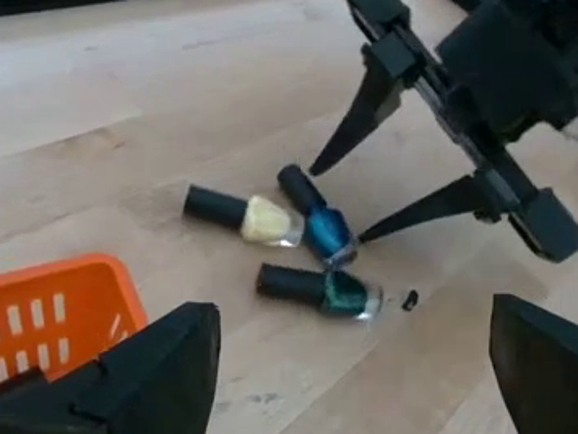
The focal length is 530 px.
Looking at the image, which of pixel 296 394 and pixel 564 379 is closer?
pixel 564 379

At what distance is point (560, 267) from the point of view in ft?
1.121

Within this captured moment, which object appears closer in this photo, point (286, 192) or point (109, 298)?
point (109, 298)

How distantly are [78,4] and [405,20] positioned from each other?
0.743 ft

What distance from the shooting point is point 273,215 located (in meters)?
0.275

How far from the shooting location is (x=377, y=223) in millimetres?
296

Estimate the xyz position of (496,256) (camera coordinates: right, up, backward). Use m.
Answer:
(0.131, -0.025, -0.329)

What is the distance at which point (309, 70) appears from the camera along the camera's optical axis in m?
0.402

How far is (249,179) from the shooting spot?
308mm

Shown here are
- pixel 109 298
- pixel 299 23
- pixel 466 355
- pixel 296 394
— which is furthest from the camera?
pixel 299 23

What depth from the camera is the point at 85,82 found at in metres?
0.320

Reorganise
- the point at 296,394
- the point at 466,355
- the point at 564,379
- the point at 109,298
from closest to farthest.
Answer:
1. the point at 564,379
2. the point at 109,298
3. the point at 296,394
4. the point at 466,355

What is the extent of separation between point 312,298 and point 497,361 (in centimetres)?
15.9

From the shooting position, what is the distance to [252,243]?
0.915 ft

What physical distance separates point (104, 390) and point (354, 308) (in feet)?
0.658

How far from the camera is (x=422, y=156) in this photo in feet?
1.231

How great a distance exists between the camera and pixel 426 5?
0.551m

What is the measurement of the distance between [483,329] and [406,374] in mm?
62

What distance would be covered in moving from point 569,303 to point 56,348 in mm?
290

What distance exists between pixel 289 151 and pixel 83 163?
0.122 m

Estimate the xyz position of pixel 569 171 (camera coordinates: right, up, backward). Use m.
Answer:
(0.230, 0.037, -0.423)

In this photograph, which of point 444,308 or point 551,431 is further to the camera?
point 444,308

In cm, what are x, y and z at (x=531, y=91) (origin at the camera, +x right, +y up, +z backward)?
(11.0, 5.7, -23.4)
